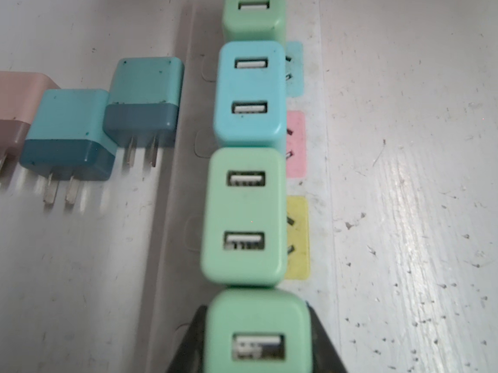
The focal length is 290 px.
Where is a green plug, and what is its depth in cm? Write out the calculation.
Location: (257, 352)
Edges: (204, 352), (312, 352)
Size in pixels = 312 - 204 = 108 px
Actual size ≈ 2.6 cm
Depth = focal length · actual size / size in pixels = 290 · 2.6 / 108 = 7.0 cm
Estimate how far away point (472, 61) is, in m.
0.192
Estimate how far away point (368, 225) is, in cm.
15.9
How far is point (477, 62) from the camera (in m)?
0.192
